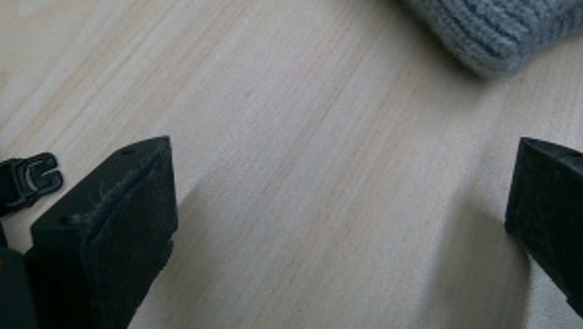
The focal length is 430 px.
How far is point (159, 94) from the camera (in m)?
0.121
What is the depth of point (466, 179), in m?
0.110
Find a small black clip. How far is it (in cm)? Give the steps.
Position in the image: (22, 185)
Endpoints: (17, 158), (33, 205)
Size in the image = √((33 - 17)² + (205 - 158)²) = 50 px
True size ≈ 1.3 cm
Depth = focal length × true size / size in the image = 430 × 1.3 / 50 = 11.2 cm
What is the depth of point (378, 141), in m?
0.115
